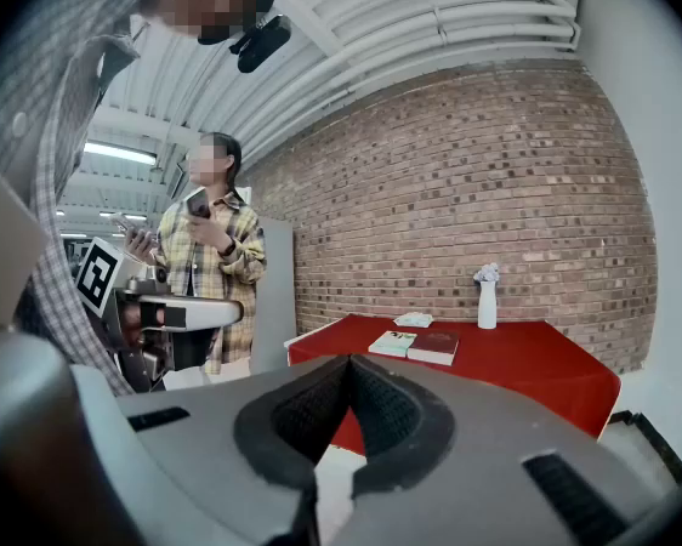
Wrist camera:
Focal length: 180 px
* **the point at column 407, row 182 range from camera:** 1048 mm
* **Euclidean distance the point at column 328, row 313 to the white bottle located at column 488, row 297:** 1087 mm
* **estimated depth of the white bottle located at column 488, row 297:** 738 mm
